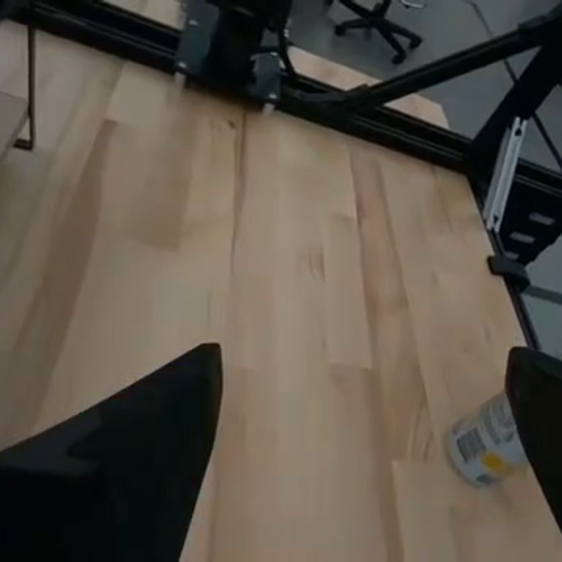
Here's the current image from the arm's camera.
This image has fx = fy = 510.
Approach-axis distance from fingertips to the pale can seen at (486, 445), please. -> Approximately 8.9 inches.
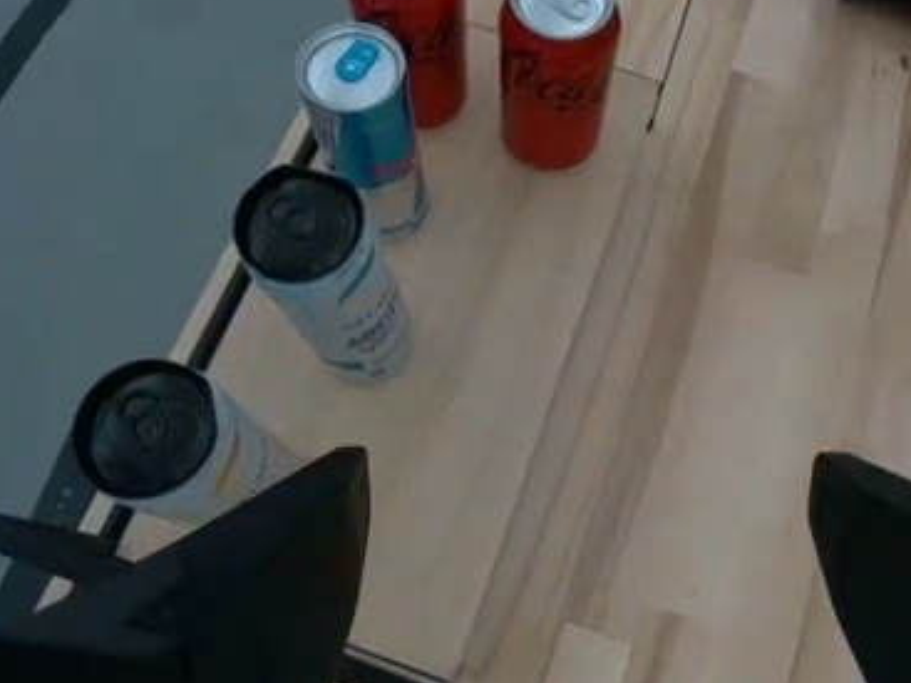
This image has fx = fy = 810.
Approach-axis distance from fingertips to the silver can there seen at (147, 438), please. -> Approximately 6.8 inches.
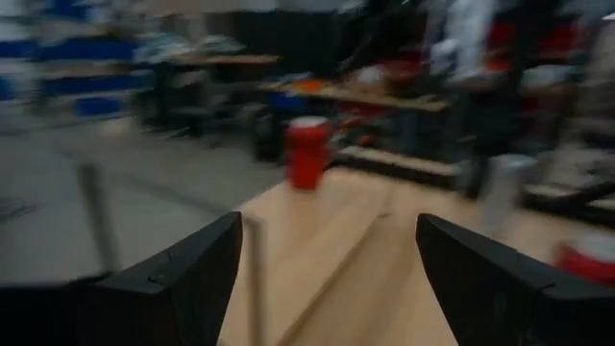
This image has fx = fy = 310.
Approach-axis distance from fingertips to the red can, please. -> Approximately 16.2 inches.
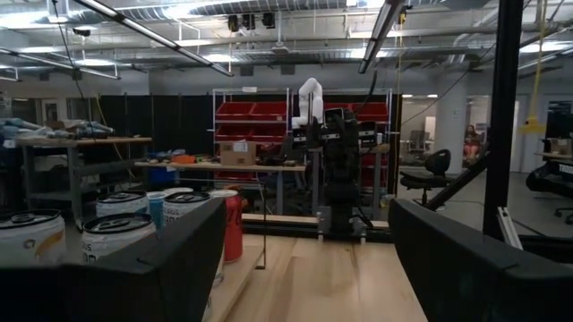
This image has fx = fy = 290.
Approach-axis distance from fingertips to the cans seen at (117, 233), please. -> Approximately 4.0 inches.
